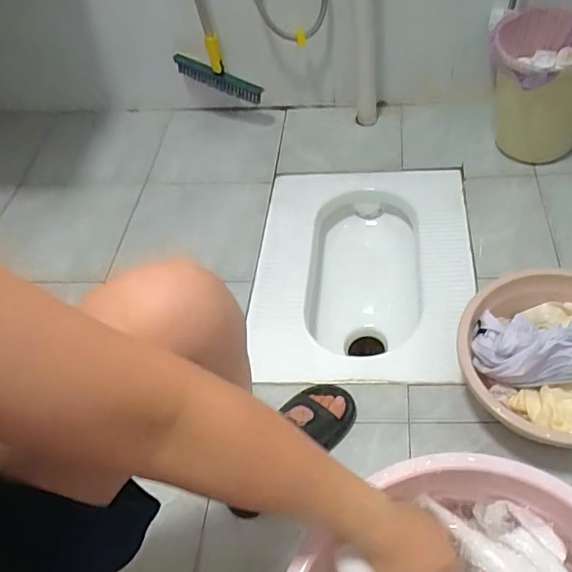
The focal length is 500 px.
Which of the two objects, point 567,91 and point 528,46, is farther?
point 528,46

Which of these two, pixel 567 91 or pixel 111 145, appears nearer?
pixel 567 91

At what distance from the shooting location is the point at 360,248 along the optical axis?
126.3 cm

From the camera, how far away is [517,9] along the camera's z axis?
3.556ft

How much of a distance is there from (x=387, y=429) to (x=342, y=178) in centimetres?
67.1

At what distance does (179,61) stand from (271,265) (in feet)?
1.76

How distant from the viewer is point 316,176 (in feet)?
4.12

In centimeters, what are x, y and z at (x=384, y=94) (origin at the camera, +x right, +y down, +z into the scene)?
(27.5, -51.8, 138.5)

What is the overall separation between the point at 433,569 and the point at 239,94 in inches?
46.37

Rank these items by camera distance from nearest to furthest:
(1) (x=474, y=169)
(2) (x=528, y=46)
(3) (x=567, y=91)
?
(3) (x=567, y=91)
(2) (x=528, y=46)
(1) (x=474, y=169)

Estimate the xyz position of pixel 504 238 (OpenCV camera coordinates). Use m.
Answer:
(0.492, -0.107, 1.075)

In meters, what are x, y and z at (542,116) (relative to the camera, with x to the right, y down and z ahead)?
(0.583, -0.384, 1.090)

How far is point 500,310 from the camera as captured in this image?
850 mm

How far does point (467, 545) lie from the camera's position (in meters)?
0.42

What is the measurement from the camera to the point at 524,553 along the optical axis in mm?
402

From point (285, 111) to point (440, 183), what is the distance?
510 millimetres

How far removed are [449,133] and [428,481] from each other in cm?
107.3

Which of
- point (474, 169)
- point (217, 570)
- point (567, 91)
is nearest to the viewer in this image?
point (217, 570)

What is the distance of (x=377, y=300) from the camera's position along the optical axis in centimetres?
131.7

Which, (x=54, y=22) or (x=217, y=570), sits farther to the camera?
(x=54, y=22)

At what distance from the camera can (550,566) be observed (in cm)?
39.1

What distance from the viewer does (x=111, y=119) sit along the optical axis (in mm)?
1523

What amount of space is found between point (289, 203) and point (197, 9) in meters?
0.45
